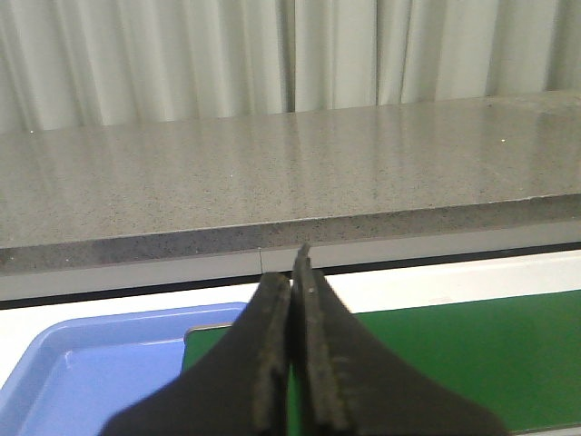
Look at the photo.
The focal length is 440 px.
<question>What's the camera depth reading for pixel (165, 179) (inches)? Tell me briefly.</question>
<answer>Roughly 30.8 in.</answer>
<question>Estimate how far from the lens pixel (338, 355) is. Give it in inches. Tell me briefly.</question>
<answer>2.9 in or so.</answer>
<question>From the camera, how far is pixel (448, 301) (inches)? Tell me briefly.</question>
<answer>22.7 in.</answer>
<question>I want the one farther from the camera, pixel (87, 20) or pixel (17, 376). Answer in a sentence.</question>
<answer>Pixel (87, 20) is further.</answer>
<question>Distance of pixel (236, 114) from the lens (inches)? Tell me briefly.</question>
<answer>Roughly 46.7 in from the viewpoint.</answer>
<question>What distance is pixel (328, 95) from the camera at (inches)? Tell me briefly.</question>
<answer>Roughly 47.3 in from the viewpoint.</answer>
<question>Based on this photo, what's the distance between pixel (236, 114) and pixel (87, 20) (inches)? Answer in a sentence.</question>
<answer>My estimate is 16.1 in.</answer>
